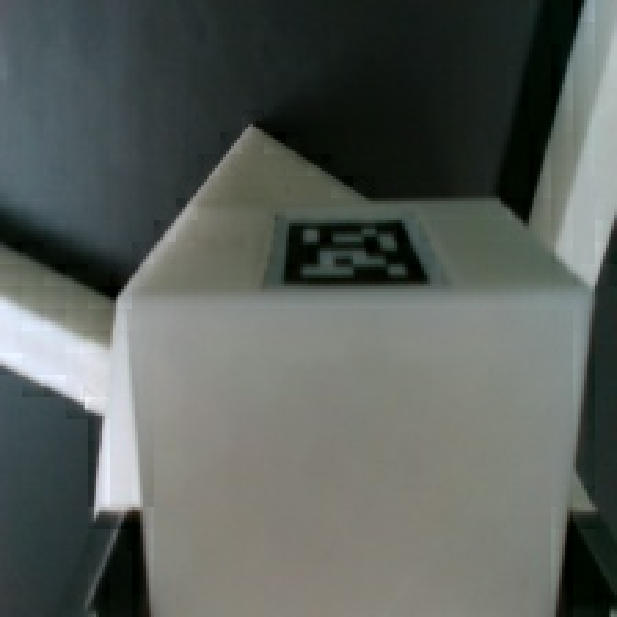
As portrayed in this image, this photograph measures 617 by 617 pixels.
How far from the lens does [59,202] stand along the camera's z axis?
0.23 metres

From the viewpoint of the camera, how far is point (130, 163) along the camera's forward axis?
22.4 centimetres

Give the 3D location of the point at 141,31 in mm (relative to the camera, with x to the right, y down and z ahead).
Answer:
(-82, -74, 210)

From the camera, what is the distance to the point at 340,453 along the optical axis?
0.07 metres

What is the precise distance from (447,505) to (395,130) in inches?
6.26

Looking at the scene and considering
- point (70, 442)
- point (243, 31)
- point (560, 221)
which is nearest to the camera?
point (560, 221)

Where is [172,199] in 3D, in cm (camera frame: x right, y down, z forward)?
(-7.3, -3.0, 22.6)

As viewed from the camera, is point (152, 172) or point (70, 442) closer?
point (152, 172)

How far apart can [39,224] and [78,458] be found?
8.2 centimetres

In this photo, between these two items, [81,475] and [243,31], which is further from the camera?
[81,475]

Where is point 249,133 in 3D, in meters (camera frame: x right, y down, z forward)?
(-0.030, -0.046, 0.208)

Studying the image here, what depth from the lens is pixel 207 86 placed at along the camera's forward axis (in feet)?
0.70

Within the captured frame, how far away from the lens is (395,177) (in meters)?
0.21

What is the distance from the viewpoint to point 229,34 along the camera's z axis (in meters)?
0.21

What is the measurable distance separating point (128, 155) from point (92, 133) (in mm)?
19

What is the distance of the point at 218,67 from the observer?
0.21 m

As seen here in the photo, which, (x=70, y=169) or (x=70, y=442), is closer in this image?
(x=70, y=169)

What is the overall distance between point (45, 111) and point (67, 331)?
2.53 inches

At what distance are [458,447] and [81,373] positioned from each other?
0.20 meters

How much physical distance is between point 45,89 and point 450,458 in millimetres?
230

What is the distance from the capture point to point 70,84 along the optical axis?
21.8 centimetres

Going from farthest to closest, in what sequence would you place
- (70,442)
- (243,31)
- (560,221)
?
(70,442), (243,31), (560,221)

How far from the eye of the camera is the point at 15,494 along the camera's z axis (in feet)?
0.89
